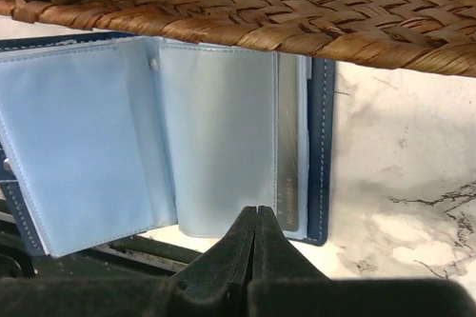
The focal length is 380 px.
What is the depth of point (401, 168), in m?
0.163
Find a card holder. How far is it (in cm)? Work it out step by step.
Position in the image: (188, 122)
Edge pixels: (5, 150), (277, 129)
Apparent size = sqrt((277 - 5)^2 + (150 - 129)^2) = 273 px
Real size ≈ 11.1 cm
Depth = focal length * real size / apparent size = 380 * 11.1 / 273 = 15.5 cm
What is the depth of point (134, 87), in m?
0.155
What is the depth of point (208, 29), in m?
0.084
